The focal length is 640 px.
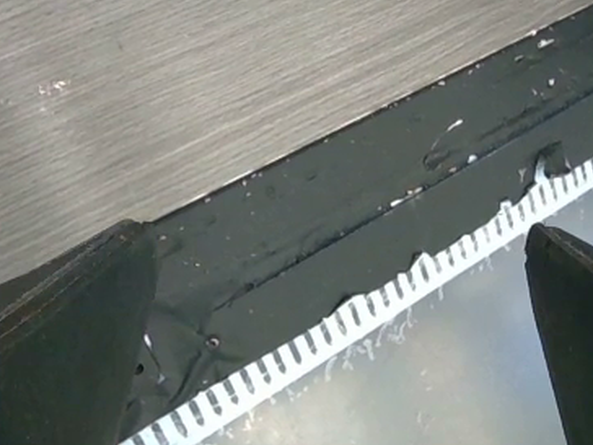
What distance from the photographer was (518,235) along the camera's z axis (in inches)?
17.68

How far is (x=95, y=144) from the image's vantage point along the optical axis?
1.084 feet

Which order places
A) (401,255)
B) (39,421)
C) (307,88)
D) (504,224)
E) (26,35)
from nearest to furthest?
(39,421), (26,35), (307,88), (401,255), (504,224)

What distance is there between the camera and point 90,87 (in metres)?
0.324

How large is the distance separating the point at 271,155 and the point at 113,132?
86 millimetres

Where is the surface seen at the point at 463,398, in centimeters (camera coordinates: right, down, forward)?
(11.9, 12.4, 45.6)

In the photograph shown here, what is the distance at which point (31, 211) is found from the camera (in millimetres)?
327

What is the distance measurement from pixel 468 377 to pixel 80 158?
29.7 centimetres

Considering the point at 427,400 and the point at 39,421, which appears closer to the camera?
the point at 39,421

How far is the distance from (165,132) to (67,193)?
5.7 cm

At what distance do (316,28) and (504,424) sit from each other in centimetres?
31.9

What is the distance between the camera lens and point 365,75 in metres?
0.379

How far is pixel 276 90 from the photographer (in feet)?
1.181

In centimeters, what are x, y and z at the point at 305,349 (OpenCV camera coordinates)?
(0.6, 7.7, 40.0)

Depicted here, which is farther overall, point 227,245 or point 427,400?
point 427,400

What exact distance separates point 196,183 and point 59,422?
25.4 cm

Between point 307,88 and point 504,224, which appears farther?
point 504,224

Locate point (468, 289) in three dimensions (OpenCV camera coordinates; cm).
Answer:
(11.9, 4.6, 44.0)

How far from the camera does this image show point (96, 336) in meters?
0.119

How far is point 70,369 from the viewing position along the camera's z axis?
0.358ft

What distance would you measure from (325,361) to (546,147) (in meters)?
0.213

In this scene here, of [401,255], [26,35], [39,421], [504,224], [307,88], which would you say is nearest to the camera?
[39,421]

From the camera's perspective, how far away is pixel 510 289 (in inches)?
17.90
